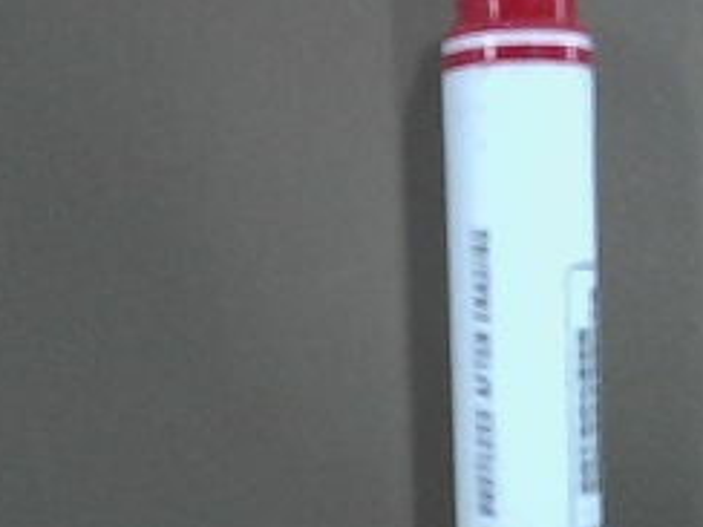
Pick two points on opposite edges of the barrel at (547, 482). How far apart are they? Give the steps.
Actual size ≈ 1.5 cm
Opposite edges: (455, 484), (602, 481)
Size in pixels = sqrt((602 - 455)^2 + (484 - 481)^2) = 147 px
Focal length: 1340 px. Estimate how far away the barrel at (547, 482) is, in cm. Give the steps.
Depth = focal length * actual size / size in pixels = 1340 * 1.5 / 147 = 13.7 cm
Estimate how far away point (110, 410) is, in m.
0.153
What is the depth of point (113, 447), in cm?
15.3
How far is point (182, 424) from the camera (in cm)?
15.3
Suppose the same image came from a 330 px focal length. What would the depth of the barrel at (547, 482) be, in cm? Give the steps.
Depth = focal length * actual size / size in pixels = 330 * 1.5 / 147 = 3.4 cm
